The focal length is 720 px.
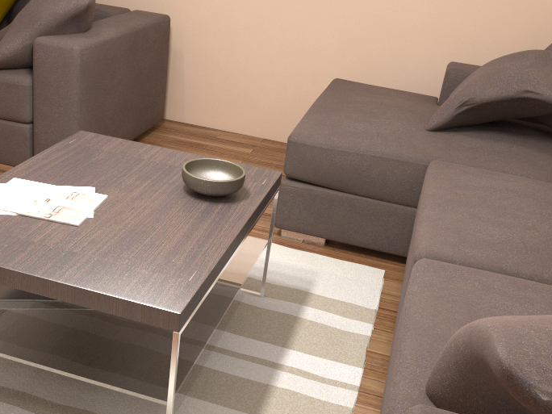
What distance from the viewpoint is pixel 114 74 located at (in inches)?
152

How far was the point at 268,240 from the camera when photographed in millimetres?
2847

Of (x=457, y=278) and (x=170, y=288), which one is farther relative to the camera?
(x=457, y=278)

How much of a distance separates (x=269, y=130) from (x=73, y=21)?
1688 millimetres

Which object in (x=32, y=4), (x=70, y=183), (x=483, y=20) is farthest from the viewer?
(x=483, y=20)

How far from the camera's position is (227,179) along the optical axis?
2539mm

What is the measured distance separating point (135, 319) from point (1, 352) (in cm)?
47

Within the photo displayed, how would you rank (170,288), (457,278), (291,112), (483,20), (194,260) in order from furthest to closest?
(291,112) > (483,20) > (457,278) > (194,260) > (170,288)

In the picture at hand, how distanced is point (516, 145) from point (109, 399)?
2.19 meters

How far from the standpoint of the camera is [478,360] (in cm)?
123

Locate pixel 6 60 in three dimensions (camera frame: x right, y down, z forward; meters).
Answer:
(-1.35, -0.74, 3.53)

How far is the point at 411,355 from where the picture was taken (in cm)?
175

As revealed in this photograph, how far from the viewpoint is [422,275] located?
214 cm

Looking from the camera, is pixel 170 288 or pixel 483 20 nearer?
pixel 170 288

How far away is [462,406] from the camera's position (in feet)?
4.75

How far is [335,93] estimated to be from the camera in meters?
3.99

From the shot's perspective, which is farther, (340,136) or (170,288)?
(340,136)

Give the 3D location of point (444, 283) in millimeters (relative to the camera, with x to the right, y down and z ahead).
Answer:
(484, 221, 2100)

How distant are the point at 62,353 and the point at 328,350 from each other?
3.46 ft

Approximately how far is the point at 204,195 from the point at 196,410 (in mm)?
709

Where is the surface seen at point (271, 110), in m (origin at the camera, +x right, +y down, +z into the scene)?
(-0.03, -0.65, 4.82)

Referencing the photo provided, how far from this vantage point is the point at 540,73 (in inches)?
129

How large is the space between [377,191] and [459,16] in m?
1.62
